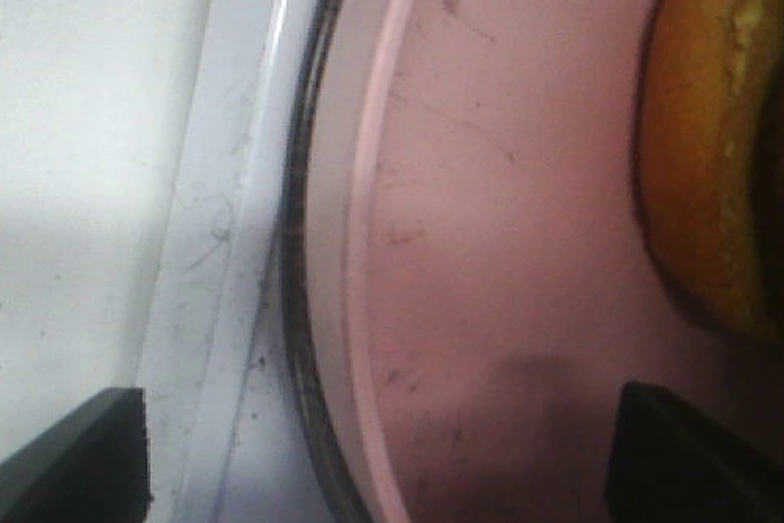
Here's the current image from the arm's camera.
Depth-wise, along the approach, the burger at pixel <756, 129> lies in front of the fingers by 46 mm.
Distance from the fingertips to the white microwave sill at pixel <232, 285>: 36 mm.
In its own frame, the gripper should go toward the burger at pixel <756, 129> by 73 mm to the right and 38 mm up.
